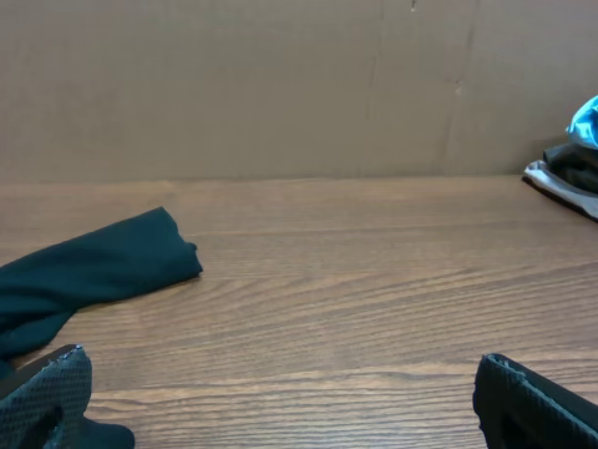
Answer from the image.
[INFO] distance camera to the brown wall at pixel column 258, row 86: 22 inches.
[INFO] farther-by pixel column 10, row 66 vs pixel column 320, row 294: 4 inches.
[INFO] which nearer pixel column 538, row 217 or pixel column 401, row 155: Pixel column 538, row 217.
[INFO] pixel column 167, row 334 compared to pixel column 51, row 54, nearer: Pixel column 167, row 334.
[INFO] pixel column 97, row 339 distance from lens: 12 inches.
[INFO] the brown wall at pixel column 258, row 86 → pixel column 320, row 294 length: 13 inches.
